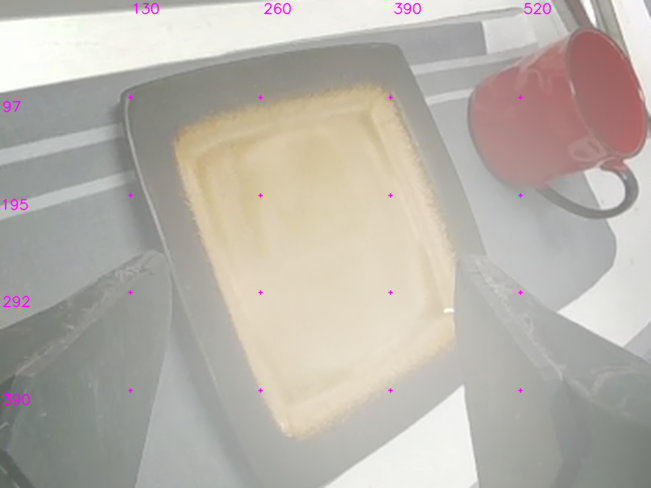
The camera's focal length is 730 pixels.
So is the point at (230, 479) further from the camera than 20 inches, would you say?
no

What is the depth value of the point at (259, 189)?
about 14.3 inches

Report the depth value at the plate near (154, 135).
about 12.4 inches

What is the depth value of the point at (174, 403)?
about 12.4 inches

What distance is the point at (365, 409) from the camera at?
about 14.3 inches

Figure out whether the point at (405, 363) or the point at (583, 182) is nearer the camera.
the point at (405, 363)

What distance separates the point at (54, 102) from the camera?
about 12.2 inches

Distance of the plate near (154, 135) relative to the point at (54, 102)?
about 1.7 inches

